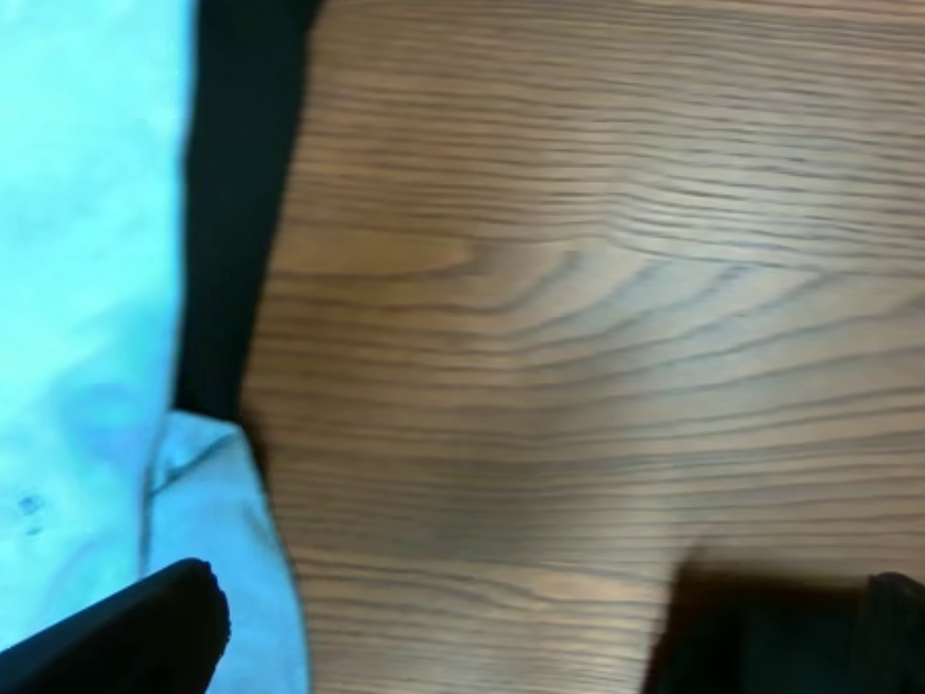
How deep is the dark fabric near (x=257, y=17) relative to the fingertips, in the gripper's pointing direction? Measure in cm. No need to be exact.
18 cm
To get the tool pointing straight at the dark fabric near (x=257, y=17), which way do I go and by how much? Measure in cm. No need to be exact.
9 cm left and 8 cm up
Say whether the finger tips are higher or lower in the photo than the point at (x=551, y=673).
higher
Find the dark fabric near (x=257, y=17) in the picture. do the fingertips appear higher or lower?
lower
